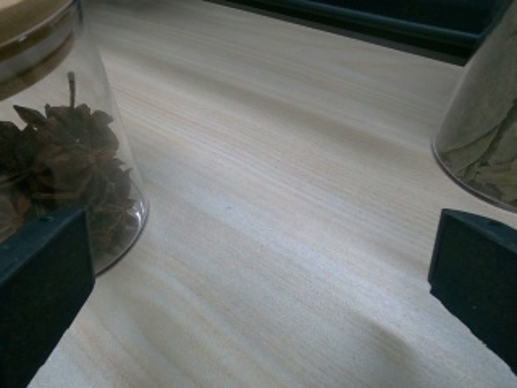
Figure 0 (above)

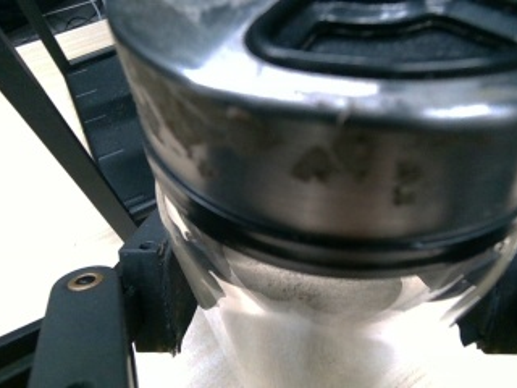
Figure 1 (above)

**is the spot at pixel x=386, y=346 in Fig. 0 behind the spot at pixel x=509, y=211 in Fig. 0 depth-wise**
nope

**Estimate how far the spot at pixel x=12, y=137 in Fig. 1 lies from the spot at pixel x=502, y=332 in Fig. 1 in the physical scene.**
I get 326 mm.

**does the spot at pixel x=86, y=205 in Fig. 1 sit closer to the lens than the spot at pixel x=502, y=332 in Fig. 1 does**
nope

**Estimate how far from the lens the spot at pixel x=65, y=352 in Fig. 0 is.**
That's 101 mm.

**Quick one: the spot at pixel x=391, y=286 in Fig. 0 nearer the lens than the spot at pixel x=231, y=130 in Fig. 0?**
yep

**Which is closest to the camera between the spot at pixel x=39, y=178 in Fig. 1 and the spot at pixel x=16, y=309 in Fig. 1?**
I'd say the spot at pixel x=16, y=309 in Fig. 1.

